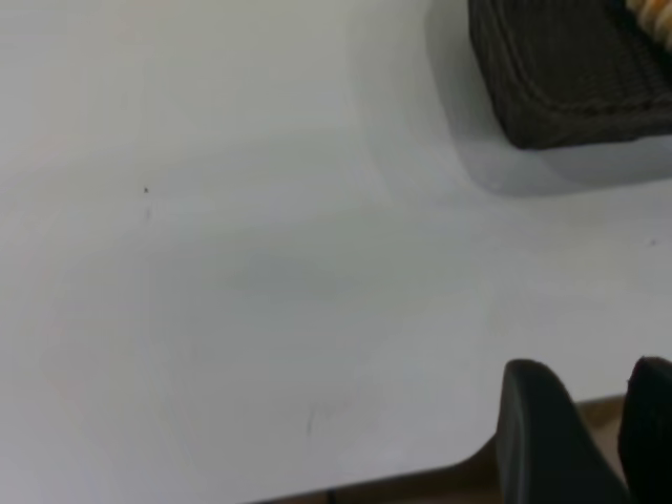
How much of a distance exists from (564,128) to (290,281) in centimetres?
21.3

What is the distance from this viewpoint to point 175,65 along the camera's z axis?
0.517 metres

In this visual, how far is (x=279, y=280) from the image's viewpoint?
453 mm

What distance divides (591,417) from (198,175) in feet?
1.059

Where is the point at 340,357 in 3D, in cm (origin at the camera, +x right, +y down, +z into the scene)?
(-0.2, 6.6, 43.4)

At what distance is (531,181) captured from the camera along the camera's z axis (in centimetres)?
48.9

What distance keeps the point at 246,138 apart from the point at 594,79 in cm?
28.2

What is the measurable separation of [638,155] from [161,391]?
39.2 cm

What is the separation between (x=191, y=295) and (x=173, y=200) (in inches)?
3.00

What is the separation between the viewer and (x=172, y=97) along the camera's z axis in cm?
50.6

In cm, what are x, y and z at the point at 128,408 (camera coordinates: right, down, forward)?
(-13.8, 9.6, 41.7)

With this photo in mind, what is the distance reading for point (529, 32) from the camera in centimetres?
53.4

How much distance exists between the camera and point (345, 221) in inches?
18.61

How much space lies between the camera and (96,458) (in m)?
0.405

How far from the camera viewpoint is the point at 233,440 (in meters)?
0.412

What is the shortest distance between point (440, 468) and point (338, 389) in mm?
81

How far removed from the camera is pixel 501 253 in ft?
1.532

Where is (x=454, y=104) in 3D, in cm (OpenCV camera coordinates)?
(8.8, -12.4, 51.3)
